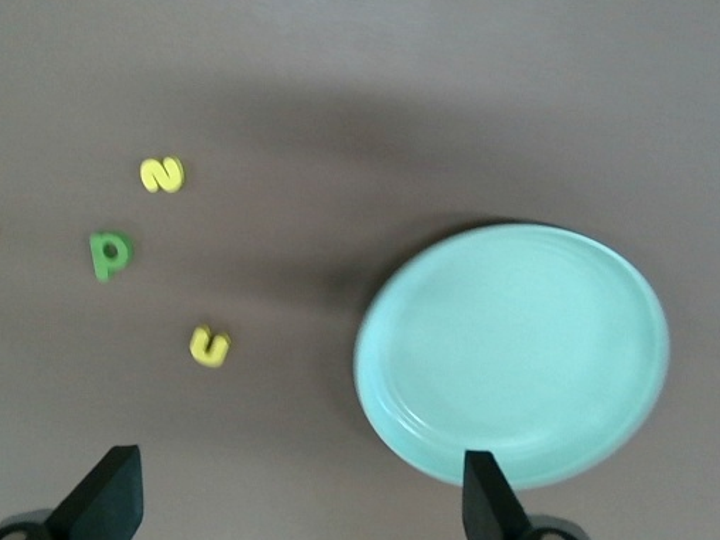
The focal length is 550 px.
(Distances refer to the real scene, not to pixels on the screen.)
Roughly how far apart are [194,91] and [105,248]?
117 millimetres

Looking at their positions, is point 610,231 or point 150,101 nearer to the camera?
point 150,101

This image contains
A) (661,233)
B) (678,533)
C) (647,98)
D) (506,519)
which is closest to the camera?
(506,519)

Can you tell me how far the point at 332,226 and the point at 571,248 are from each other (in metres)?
0.15

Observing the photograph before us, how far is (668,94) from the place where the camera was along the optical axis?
313 millimetres

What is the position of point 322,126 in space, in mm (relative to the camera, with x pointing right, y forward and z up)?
(-22, 322, 84)

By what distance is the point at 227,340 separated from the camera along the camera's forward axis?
37.4 cm

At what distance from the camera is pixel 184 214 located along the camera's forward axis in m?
0.34

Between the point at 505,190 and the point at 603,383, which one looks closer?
the point at 505,190

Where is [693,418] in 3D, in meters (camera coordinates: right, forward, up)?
(0.237, 0.395, -0.106)

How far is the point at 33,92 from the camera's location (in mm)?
314

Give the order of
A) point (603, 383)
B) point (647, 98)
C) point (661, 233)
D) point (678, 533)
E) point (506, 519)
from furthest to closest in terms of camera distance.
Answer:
point (678, 533)
point (603, 383)
point (661, 233)
point (647, 98)
point (506, 519)

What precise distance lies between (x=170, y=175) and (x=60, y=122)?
7.3cm

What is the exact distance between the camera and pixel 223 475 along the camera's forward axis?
0.42 metres

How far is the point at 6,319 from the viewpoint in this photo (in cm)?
37.1

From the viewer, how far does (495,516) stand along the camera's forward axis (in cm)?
11.7

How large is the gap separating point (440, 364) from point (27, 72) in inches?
12.32

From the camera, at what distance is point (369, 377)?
360 millimetres

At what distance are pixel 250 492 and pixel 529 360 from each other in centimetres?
23.6

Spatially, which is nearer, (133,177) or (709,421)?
(133,177)

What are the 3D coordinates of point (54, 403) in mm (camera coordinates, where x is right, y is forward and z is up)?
(-226, 397, -98)

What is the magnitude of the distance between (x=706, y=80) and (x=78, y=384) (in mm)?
449

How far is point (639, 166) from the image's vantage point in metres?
0.33
